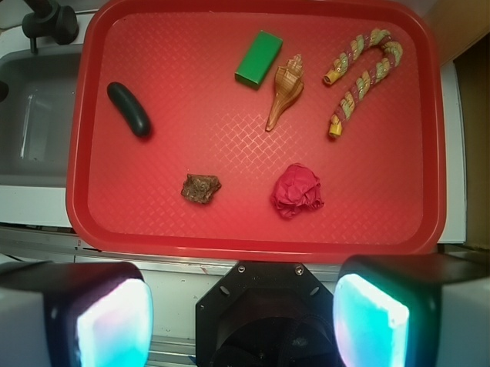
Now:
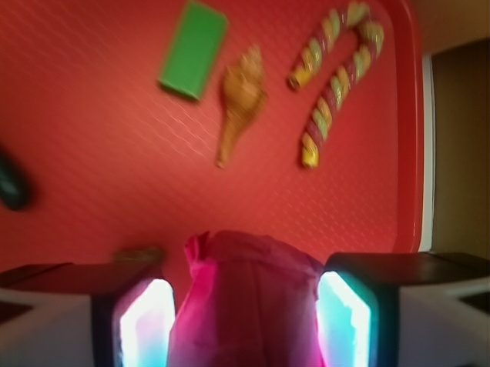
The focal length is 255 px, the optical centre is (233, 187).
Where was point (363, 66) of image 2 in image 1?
[382, 70]
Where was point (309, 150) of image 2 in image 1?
[334, 124]
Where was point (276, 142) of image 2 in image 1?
[311, 120]
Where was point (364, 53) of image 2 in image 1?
[384, 62]
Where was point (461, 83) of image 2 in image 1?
[478, 86]
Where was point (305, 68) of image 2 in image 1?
[335, 70]
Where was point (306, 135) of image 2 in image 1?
[333, 115]
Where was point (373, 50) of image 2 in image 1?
[392, 60]
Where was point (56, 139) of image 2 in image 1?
[171, 103]
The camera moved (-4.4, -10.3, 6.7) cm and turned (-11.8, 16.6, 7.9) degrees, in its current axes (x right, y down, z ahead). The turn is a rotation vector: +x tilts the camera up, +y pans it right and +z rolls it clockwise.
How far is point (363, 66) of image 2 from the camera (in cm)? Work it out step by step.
Same point in image 1: (382, 70)
Lens distortion: too large to triangulate
Depth ≈ 20.4 cm
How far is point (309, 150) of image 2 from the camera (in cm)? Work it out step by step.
Same point in image 1: (334, 124)
Lens distortion: small
Corrected for the turn = (334, 124) rotated by (11.8, -16.6, -7.9) degrees = (247, 62)
Disparity in y = 62 − 150 = -88 px
Pixels from centre = 62 − 187 = -125 px
Depth = (focal length × move down − pixels from centre × move ahead) ÷ disparity = (255 × (-10.3) − (-125) × 6.7) ÷ (-88) = (-2626.5 − (-837.5)) ÷ (-88) = -1789 ÷ (-88) = 20.3 cm
